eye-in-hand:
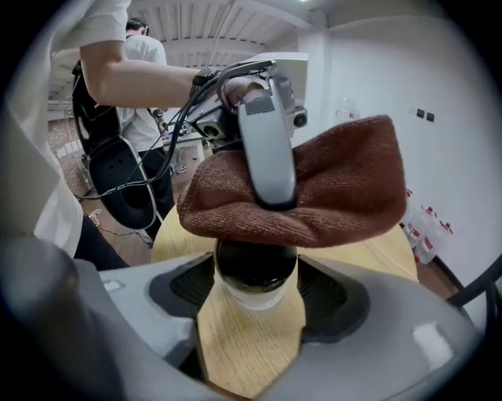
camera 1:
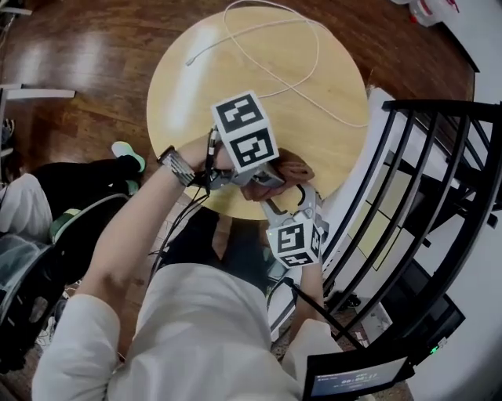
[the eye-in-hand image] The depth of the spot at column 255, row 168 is 86 millimetres.
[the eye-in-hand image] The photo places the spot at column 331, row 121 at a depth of 1317 millimetres.
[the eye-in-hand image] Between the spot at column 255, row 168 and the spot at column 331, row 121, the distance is 1985 millimetres.
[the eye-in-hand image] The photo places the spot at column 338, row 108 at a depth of 1159 millimetres.
